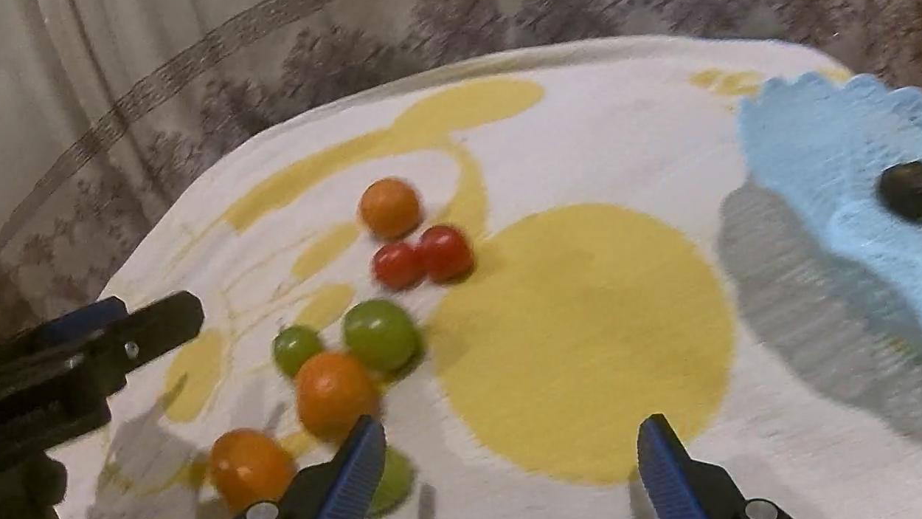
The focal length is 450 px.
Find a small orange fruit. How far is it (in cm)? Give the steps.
Pixel: (392, 211)
Opposite edges: (368, 227), (413, 189)
Size in pixels = √((413 − 368)² + (227 − 189)²) = 59 px
Physical size ≈ 3.7 cm
Distance from the camera = focal length × physical size / size in pixels = 450 × 3.7 / 59 = 28.2 cm
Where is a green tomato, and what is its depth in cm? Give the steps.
Pixel: (379, 331)
Opposite edges: (353, 307), (408, 362)
Size in pixels = √((408 − 353)² + (362 − 307)²) = 78 px
Physical size ≈ 3.5 cm
Distance from the camera = focal length × physical size / size in pixels = 450 × 3.5 / 78 = 20.2 cm
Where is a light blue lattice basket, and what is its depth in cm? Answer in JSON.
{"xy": [817, 142], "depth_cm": 19.8}
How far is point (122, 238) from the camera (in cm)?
65.9
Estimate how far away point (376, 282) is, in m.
0.255
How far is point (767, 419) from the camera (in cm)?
14.0
